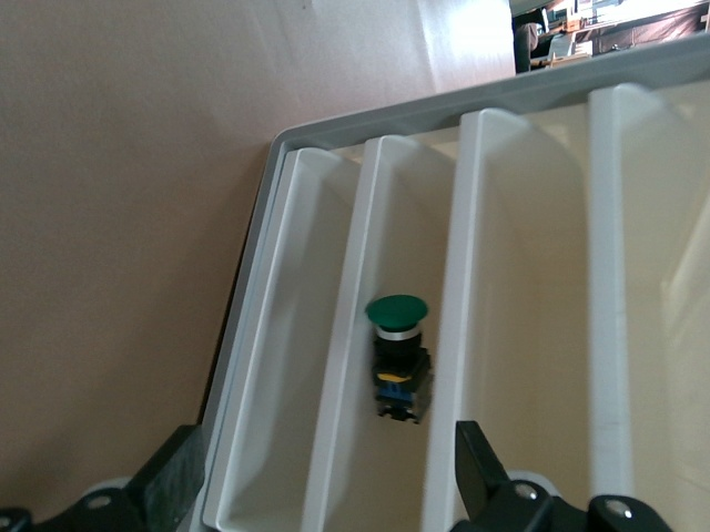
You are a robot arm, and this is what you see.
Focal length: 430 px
the green-capped button seen at (x=397, y=356) vs the drawers seen at (x=321, y=331), which is further away
the drawers

the surface at (x=322, y=472) vs the surface at (x=257, y=515), which is further away
the surface at (x=257, y=515)

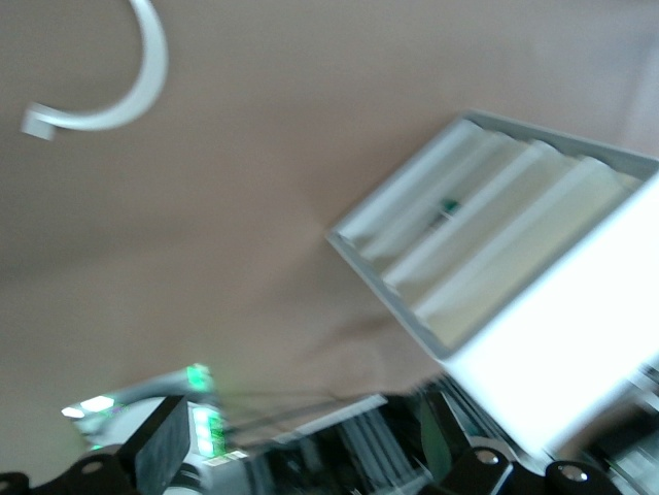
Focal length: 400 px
the cabinet seen at (x=556, y=340) vs the surface at (x=362, y=251), which is further away
the surface at (x=362, y=251)

the surface at (x=563, y=180) vs the surface at (x=254, y=259), which is further away
the surface at (x=254, y=259)

